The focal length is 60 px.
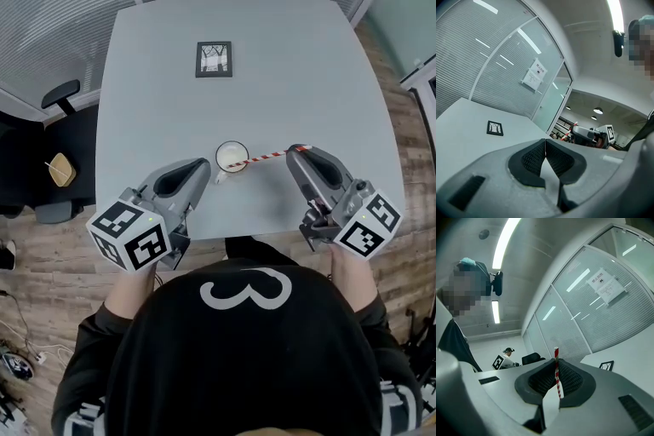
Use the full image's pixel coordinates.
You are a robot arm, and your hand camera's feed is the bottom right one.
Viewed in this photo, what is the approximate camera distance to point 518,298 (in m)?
2.71

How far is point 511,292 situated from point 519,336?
7.913ft

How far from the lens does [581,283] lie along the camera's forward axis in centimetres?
79.3

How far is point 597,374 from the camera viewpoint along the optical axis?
0.05 meters

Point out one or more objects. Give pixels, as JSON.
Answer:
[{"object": "straw", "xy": [557, 373]}]

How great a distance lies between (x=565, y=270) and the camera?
1.00 metres

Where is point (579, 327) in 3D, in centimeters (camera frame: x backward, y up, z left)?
(-92.6, -1.7, -54.8)

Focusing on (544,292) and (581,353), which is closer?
(581,353)

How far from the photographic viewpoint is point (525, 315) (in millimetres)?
2885

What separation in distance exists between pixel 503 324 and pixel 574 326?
365.9cm

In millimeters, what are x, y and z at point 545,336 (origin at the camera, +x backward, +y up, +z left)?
(-1750, -249, -15)

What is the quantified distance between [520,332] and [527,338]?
110.0cm

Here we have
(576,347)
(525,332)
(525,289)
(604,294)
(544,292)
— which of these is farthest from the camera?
(525,332)

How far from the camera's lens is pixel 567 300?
1075 mm

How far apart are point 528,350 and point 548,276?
10.645ft

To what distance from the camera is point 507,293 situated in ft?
7.80

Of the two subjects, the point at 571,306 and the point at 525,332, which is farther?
the point at 525,332

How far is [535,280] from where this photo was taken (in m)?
1.95
